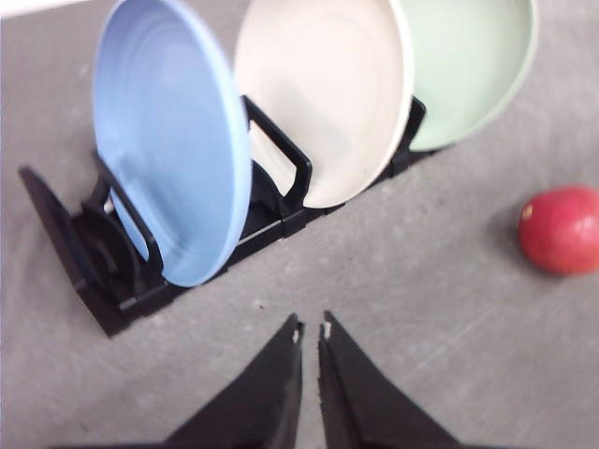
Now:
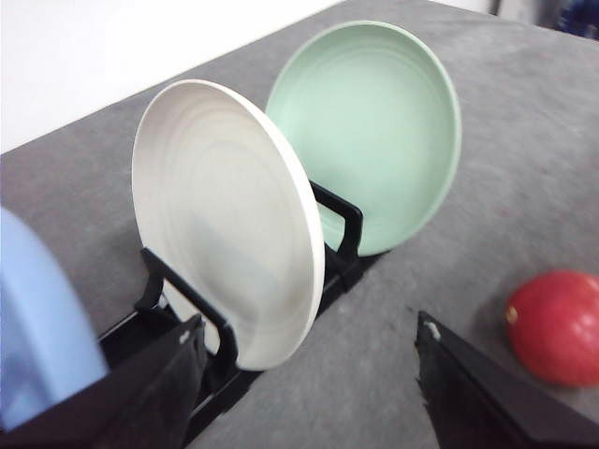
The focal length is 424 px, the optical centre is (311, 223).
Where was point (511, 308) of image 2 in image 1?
[528, 208]
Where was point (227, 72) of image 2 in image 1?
out of view
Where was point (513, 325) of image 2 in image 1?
[526, 221]
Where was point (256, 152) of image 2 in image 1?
[363, 26]
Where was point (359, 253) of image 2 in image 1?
[411, 148]
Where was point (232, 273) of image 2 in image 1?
[309, 133]
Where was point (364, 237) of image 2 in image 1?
[420, 134]
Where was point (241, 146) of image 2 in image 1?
[350, 19]
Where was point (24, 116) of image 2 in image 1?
out of view
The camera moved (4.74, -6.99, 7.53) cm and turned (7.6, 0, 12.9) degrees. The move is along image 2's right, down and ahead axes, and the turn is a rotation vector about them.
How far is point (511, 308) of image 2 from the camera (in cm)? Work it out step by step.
Same point in image 1: (528, 208)
Lens distortion: small
Without the rotation = (528, 208) rotated by (-7.6, 0, -12.9) degrees = (525, 216)
Disparity in y = 216 - 308 = -92 px
Pixels from centre = 216 - 223 = -7 px
Depth = (focal length × move down - pixels from centre × move ahead) / disparity = (424 × (-6.99) - (-7) × 7.53) / (-92) = (-2963.76 - (-52.71)) / (-92) = -2911.05 / (-92) = 31.6 cm
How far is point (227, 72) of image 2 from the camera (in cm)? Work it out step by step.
Same point in image 1: out of view, so can't triangulate
Depth by eye ≈ 69.5 cm
